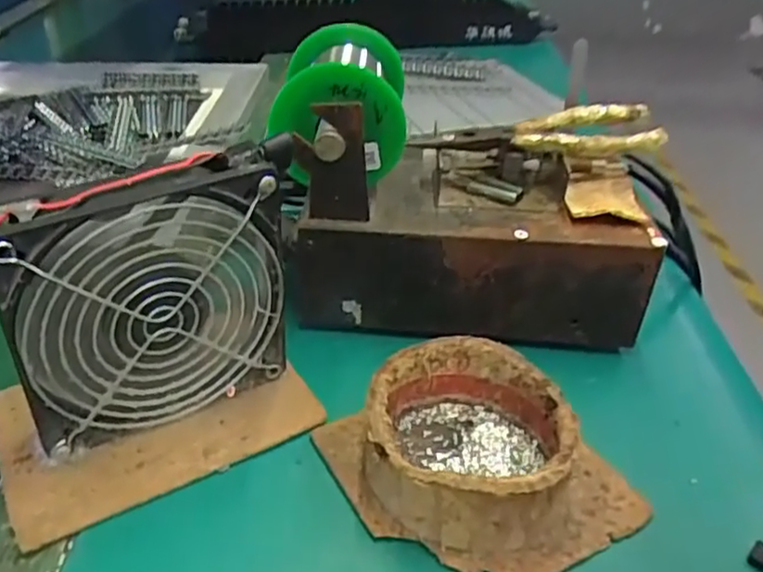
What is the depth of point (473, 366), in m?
0.263
